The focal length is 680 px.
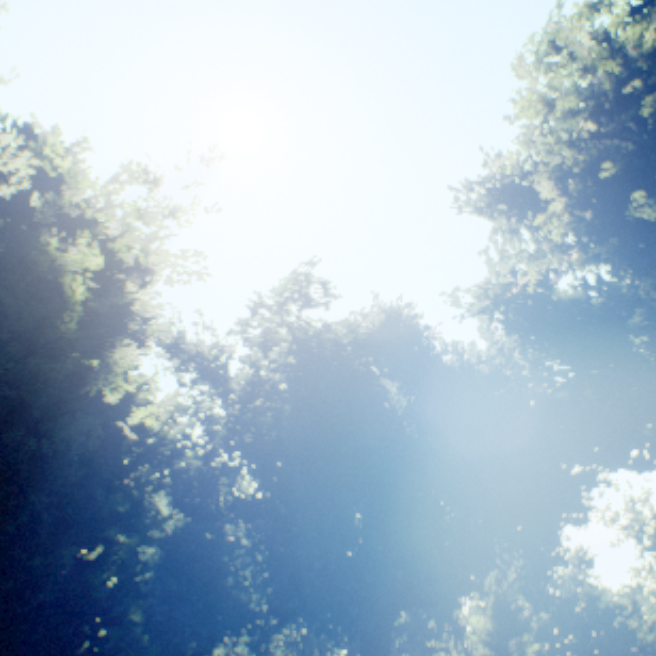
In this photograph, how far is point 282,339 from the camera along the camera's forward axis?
42.8 meters

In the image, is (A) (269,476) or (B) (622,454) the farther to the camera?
(A) (269,476)

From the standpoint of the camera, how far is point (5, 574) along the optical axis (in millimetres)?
21190

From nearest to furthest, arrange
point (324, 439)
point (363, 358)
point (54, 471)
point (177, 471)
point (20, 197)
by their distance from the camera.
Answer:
point (54, 471), point (20, 197), point (324, 439), point (177, 471), point (363, 358)

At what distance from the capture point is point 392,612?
1574 inches

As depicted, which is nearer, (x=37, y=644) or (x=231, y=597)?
(x=37, y=644)

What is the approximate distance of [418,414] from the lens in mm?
37813

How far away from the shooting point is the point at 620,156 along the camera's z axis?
24176mm

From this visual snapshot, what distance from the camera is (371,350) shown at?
39.2 m

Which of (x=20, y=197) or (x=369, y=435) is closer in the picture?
(x=20, y=197)

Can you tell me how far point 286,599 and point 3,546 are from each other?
57.8 ft

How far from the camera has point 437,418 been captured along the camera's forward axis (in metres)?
36.8

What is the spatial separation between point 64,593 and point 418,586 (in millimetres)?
23328

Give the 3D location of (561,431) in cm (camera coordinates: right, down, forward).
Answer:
(1069, 471, 2961)

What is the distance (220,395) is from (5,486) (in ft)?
54.7

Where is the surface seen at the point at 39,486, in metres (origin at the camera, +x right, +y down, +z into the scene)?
(-8.97, 5.11, 23.41)

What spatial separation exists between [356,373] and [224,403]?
8.50 m

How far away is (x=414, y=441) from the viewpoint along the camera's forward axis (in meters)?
37.1

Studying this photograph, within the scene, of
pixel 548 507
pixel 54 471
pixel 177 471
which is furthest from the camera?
pixel 177 471

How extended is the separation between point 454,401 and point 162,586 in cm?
1808

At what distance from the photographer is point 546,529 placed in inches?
1504

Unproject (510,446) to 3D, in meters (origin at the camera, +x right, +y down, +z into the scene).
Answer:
(9.93, 6.38, 35.44)

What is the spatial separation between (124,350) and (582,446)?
58.2ft
